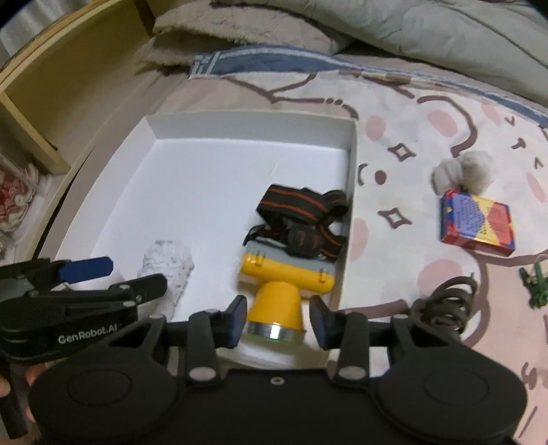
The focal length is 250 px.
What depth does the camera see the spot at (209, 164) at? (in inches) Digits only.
12.9
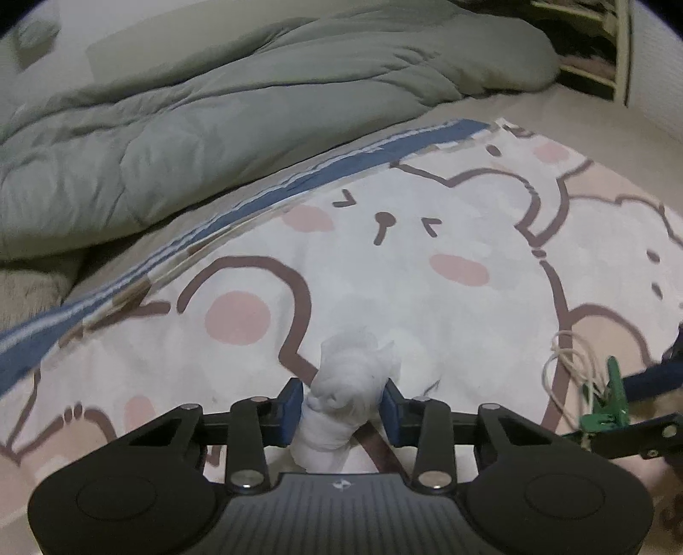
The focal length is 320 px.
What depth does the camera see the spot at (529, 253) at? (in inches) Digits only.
9.4
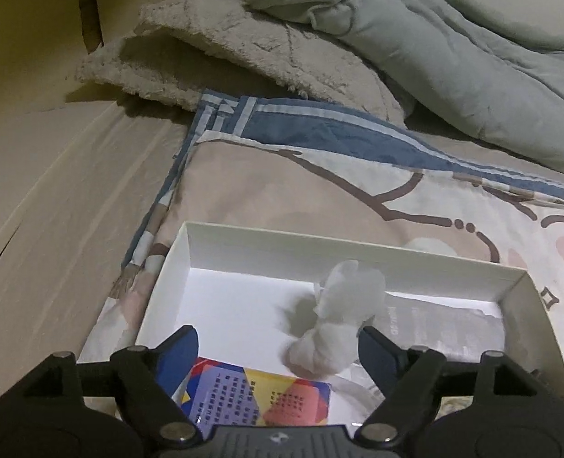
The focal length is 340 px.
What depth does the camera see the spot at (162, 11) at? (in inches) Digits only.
14.7
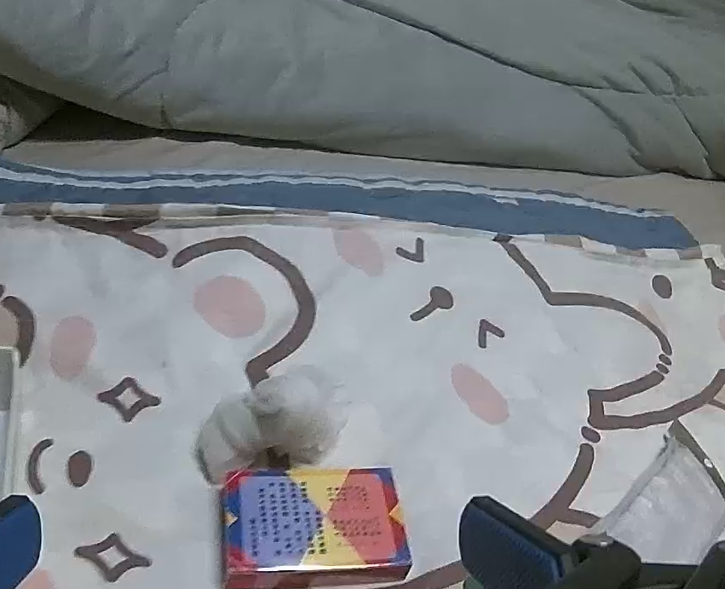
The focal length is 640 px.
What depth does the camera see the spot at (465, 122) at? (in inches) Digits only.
25.8
